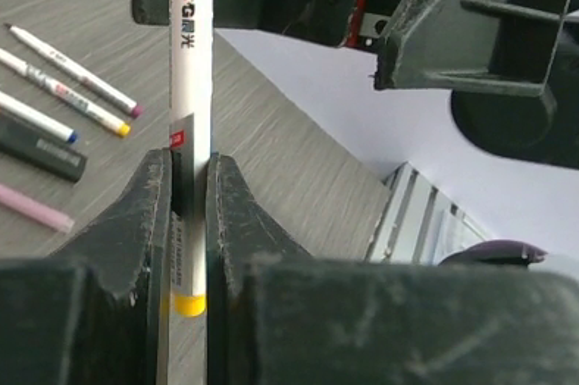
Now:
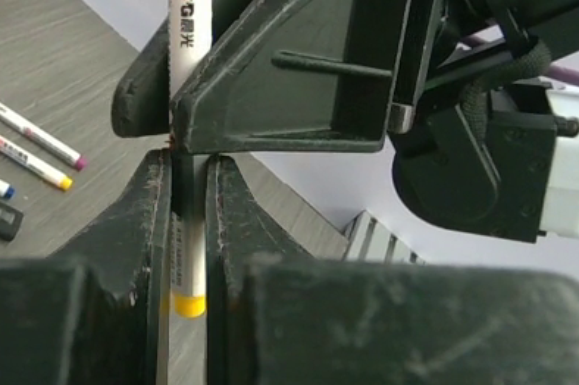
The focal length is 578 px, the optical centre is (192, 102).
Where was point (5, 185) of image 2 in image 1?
[68, 131]
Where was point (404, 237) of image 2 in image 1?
[445, 188]
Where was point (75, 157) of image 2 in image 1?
[131, 105]
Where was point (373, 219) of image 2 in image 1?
[415, 171]
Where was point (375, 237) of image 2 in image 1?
[416, 189]
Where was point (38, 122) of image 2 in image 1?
[96, 71]
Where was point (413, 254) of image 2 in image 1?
[453, 206]
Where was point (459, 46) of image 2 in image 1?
out of view
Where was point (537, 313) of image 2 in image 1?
on the gripper
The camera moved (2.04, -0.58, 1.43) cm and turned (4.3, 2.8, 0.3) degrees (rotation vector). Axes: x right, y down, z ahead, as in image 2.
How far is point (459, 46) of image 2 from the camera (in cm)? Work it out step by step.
Match in image 1: out of view, so can't triangulate
Depth by eye: about 25.7 cm
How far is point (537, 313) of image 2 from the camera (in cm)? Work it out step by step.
Match in image 1: it moves with the camera, so can't triangulate
Depth by eye: about 3.3 cm
